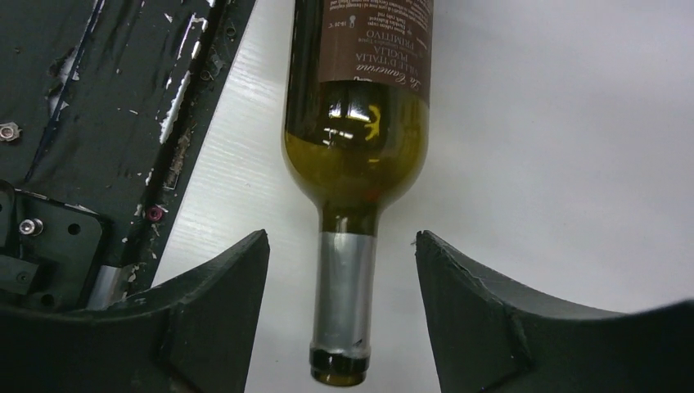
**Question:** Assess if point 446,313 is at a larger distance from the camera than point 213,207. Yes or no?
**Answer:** No.

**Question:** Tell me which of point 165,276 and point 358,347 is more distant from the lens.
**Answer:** Point 165,276.

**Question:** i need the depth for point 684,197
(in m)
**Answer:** 0.272 m.

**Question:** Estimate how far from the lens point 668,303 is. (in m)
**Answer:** 0.266 m.

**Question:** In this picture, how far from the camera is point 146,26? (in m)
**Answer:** 0.213 m.

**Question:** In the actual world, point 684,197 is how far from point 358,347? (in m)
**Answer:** 0.290 m.

